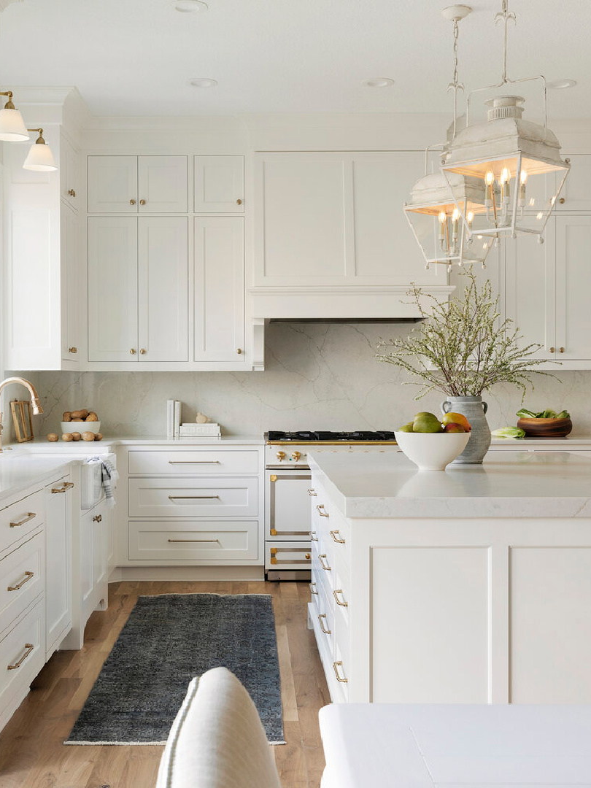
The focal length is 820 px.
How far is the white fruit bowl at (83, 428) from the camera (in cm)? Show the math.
Edges: (60, 427), (100, 427)
Real size ≈ 23.9 cm
Size in pixels = 100 - 60 = 40 px
Distance = focal length · real size / size in pixels = 820 · 23.9 / 40 = 489.9 cm
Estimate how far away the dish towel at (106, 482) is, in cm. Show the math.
Edges: (100, 453), (111, 504)
Real size ≈ 25.4 cm
Size in pixels = √((111 - 100)² + (504 - 453)²) = 52 px
Distance = focal length · real size / size in pixels = 820 · 25.4 / 52 = 400.5 cm
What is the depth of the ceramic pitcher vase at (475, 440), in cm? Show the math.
Edges: (462, 395), (472, 464)
Real size ≈ 26.0 cm
Size in pixels = √((472 - 462)² + (464 - 395)²) = 70 px
Distance = focal length · real size / size in pixels = 820 · 26.0 / 70 = 304.6 cm
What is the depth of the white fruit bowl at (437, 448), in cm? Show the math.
Edges: (394, 433), (470, 435)
Real size ≈ 25.5 cm
Size in pixels = √((470 - 394)² + (435 - 433)²) = 76 px
Distance = focal length · real size / size in pixels = 820 · 25.5 / 76 = 275.1 cm
